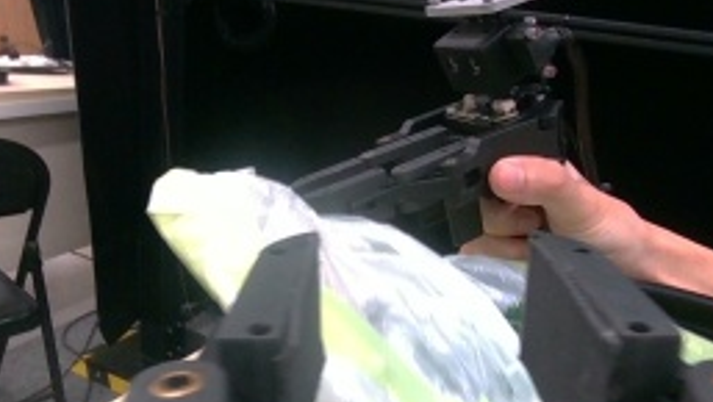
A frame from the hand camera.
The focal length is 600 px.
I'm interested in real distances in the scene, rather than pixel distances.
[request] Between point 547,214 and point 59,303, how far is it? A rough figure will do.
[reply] 1834 millimetres
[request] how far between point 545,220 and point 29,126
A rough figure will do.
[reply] 1534 millimetres
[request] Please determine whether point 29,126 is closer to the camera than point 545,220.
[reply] No
